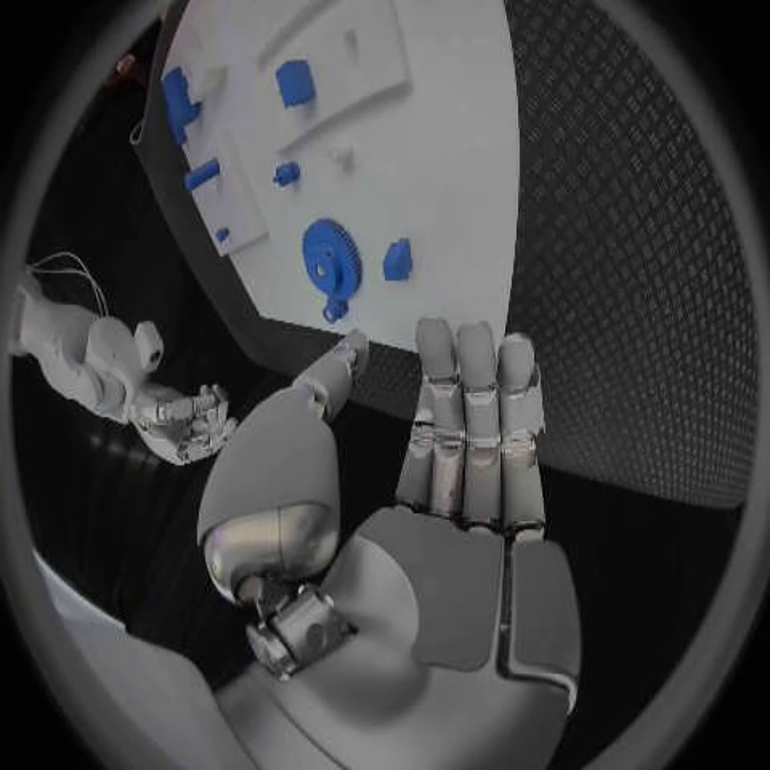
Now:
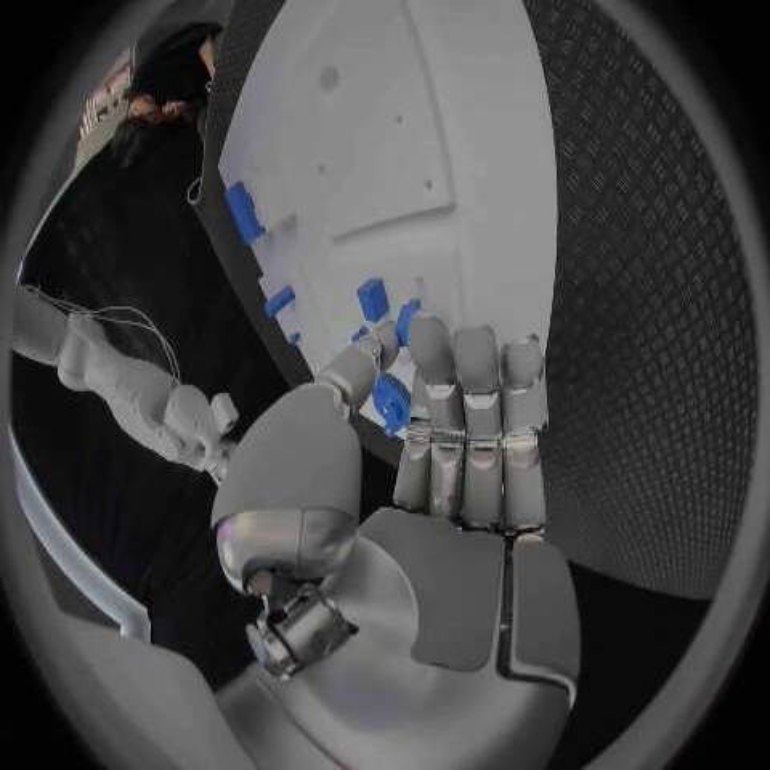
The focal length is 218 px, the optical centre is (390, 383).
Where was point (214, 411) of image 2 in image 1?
[137, 344]
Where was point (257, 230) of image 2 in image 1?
[188, 111]
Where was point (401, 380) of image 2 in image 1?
[339, 224]
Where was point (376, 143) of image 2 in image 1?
out of view
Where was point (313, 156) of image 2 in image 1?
out of view
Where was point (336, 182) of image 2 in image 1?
out of view
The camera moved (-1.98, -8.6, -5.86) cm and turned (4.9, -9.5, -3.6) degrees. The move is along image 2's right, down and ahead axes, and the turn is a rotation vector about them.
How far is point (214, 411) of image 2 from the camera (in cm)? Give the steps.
Same point in image 1: (137, 344)
Lens distortion: too large to triangulate
Depth ≈ 29.7 cm
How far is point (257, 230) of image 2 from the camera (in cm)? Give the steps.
Same point in image 1: (188, 111)
Lens distortion: too large to triangulate
Depth ≈ 19.9 cm
